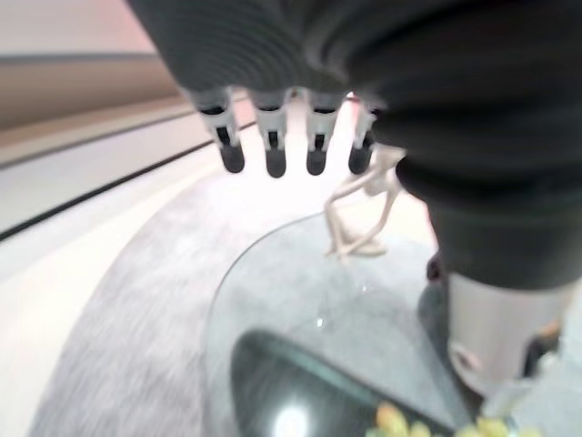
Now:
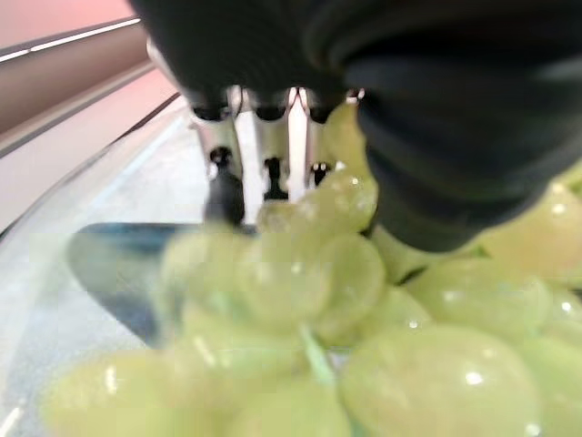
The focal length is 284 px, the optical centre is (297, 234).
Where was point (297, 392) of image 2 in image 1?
out of view
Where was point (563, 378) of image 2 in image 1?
out of view
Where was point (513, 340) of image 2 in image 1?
out of view
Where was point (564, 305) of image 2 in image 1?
out of view
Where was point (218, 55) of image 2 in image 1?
on the gripper
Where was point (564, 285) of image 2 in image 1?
out of view
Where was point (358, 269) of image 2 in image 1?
out of view
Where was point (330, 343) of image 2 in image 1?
out of view
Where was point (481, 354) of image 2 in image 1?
out of view
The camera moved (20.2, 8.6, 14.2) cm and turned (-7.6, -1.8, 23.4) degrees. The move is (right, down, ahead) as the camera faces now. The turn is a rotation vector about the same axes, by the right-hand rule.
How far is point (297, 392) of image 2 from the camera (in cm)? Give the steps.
Same point in image 1: out of view, so can't triangulate
Estimated depth ≈ 5.7 cm
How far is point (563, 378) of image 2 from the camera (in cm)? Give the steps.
Same point in image 1: out of view, so can't triangulate
Estimated depth ≈ 6.6 cm
